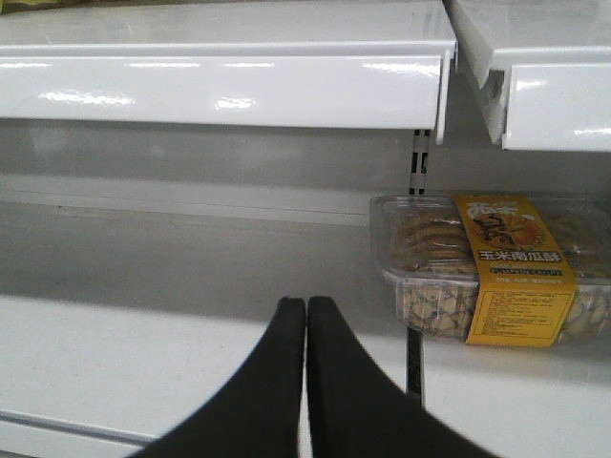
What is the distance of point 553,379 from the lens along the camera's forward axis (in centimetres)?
40.7

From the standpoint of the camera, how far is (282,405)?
0.071 meters

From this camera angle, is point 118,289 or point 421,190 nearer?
point 118,289

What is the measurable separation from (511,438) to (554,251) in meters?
0.160

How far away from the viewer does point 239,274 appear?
0.566m

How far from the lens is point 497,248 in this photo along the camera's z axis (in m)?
0.421

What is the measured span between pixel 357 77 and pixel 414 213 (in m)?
0.303

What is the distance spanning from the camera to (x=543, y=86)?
16.2 centimetres

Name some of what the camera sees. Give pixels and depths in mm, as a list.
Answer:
- yellow label [496, 272]: 395 mm

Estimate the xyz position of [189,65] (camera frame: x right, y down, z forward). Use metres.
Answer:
(-0.059, -0.074, 0.234)

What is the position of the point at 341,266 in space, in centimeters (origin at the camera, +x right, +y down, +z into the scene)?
(3.9, 6.1, 56.6)

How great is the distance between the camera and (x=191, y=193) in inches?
26.79

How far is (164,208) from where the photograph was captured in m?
0.702

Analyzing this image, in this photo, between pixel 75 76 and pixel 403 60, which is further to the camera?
pixel 75 76

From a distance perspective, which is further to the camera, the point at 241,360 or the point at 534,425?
the point at 241,360

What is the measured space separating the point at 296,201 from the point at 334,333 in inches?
21.88

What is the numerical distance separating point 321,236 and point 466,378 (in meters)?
0.269

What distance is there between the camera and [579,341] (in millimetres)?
436
